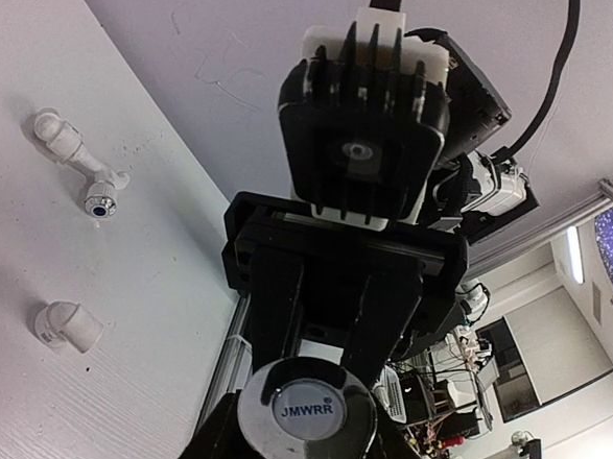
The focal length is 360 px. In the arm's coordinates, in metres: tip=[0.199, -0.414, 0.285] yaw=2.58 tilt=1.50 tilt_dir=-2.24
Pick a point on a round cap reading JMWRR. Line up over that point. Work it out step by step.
Round cap reading JMWRR: at (306, 419)
Where the gripper would land: (15, 452)
Error right in the image ≈ -0.012 m (as if seen from straight overhead; perspective puts the point's pixel right of the landing spot)
Error up in the image ≈ -0.012 m (as if seen from straight overhead; perspective puts the point's pixel above the landing spot)
Image right, in the arm's axes = (cos(yaw), sin(yaw)) = (cos(2.58), sin(2.58)) = (-0.846, 0.533)
Image up, in the arm's axes = (-sin(yaw), cos(yaw)) = (-0.533, -0.846)
Move = error right × image right + error up × image up = -0.012 × (-0.846, 0.533) + (-0.012) × (-0.533, -0.846) = (0.017, 0.004) m
Goal = tip + move = (0.199, -0.414) + (0.017, 0.004) = (0.216, -0.410) m
Length of the move = √(0.017² + 0.004²) = 0.017 m
Lined up before moving (within 0.02 m)? 0.017 < 0.02, so yes
